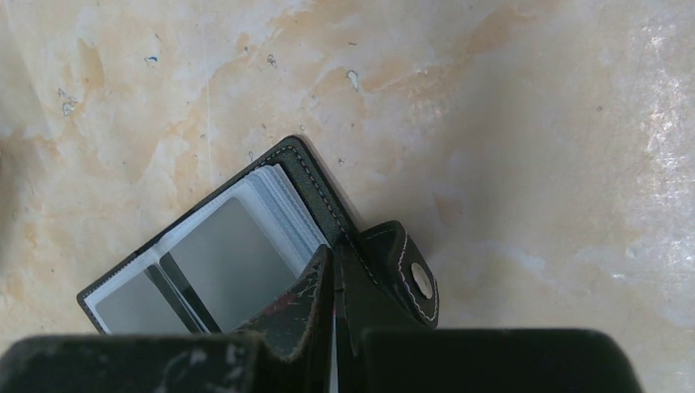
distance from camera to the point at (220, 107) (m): 0.159
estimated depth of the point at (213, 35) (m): 0.151
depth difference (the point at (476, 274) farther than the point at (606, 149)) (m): 0.025
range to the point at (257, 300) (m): 0.166
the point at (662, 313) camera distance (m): 0.121
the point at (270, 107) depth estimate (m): 0.151
